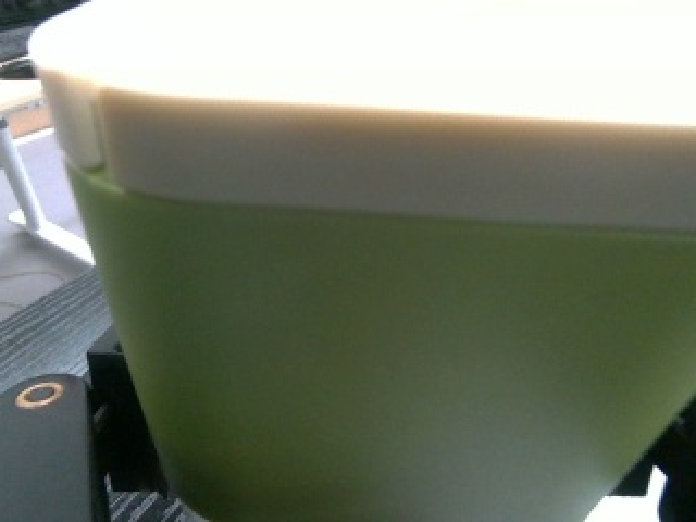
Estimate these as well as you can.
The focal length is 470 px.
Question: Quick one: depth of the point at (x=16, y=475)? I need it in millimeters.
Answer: 57 millimetres

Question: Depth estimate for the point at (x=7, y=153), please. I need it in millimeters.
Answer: 1304 millimetres

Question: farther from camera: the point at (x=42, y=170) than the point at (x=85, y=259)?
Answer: Yes

